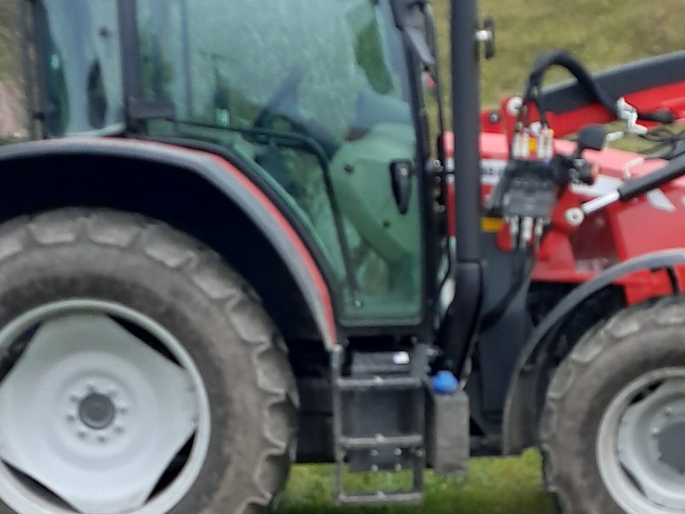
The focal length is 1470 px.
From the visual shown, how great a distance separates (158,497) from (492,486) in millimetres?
2031

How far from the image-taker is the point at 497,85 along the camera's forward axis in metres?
34.3

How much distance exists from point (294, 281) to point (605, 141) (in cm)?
148

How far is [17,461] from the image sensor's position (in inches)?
211

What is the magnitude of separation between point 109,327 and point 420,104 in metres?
1.38

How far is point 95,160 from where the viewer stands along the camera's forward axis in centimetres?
525

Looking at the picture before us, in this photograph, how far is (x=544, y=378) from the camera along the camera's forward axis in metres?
5.66

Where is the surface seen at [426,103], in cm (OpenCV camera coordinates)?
(31, -58, 551)

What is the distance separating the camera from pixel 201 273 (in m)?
5.14

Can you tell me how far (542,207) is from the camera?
5.58 metres

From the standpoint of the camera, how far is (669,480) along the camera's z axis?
17.9 ft

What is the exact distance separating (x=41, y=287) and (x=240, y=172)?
814 mm

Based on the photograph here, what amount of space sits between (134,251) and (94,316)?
0.34 m

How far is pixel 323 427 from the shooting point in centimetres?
562

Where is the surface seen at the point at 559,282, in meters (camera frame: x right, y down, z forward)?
(0.88, 0.10, 5.92)

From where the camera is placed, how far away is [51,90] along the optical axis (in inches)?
217

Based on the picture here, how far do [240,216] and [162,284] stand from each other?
0.40m

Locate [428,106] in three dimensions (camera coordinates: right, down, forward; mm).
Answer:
(325, -574, 5578)
